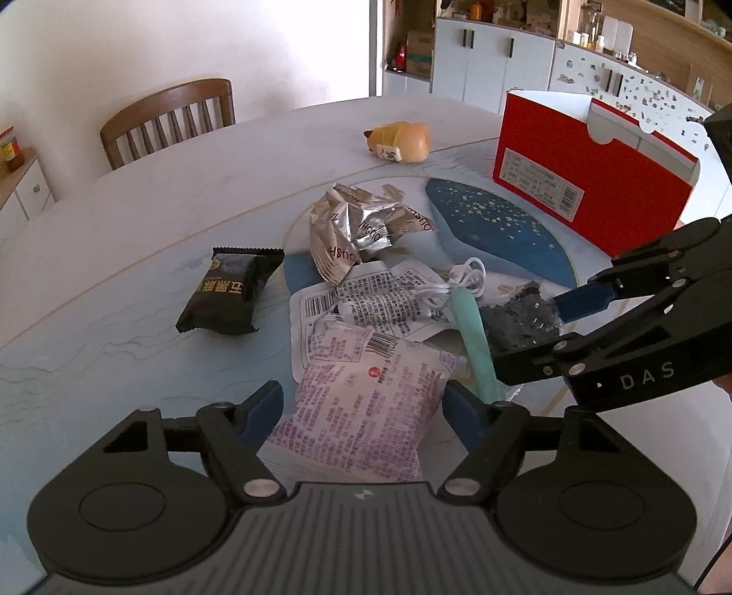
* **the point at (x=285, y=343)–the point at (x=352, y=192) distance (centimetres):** 11.7
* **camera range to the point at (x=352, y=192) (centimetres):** 23.7
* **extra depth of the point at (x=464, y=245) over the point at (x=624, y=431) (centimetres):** 11.4
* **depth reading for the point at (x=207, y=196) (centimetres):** 32.5
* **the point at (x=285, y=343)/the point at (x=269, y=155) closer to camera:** point at (x=285, y=343)
